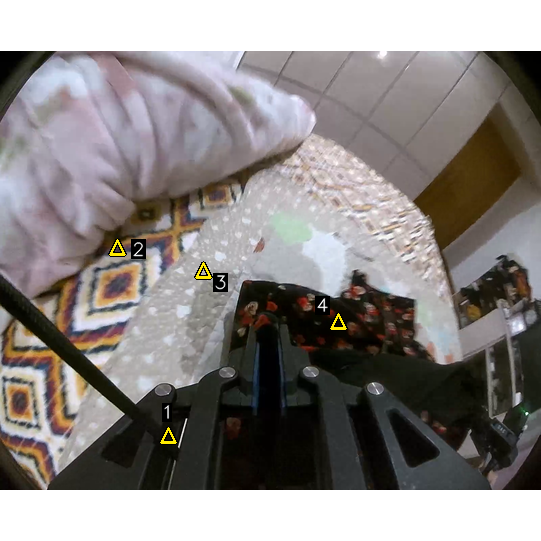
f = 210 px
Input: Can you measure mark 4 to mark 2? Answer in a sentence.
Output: I'd say 331 millimeters.
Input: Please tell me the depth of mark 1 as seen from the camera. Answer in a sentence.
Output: Mark 1 sits about 50 millimeters away.
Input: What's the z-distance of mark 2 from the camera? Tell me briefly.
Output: 232 millimeters, roughly.
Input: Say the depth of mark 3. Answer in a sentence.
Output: Its depth is about 266 millimeters.
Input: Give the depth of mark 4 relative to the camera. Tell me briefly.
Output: Close to 278 millimeters.
